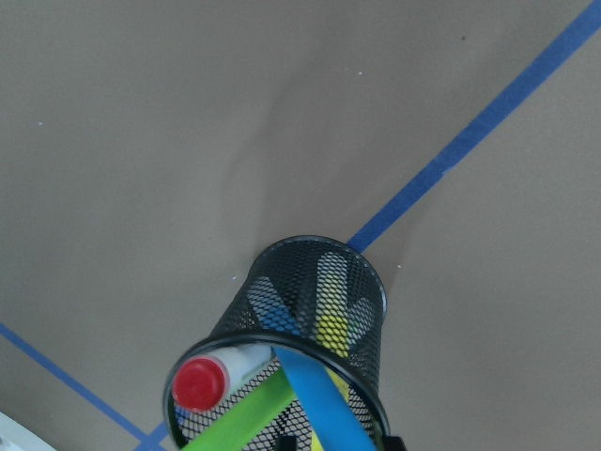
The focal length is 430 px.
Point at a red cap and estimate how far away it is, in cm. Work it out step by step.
Location: (199, 382)
Opposite edges: (187, 409), (212, 358)
Size in pixels = √((212 − 187)² + (409 − 358)²) = 57 px
Real size ≈ 1.9 cm
Depth = focal length × real size / size in pixels = 430 × 1.9 / 57 = 14.3 cm
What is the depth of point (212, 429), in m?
0.160
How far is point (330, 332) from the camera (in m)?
0.171
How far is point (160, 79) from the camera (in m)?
0.225
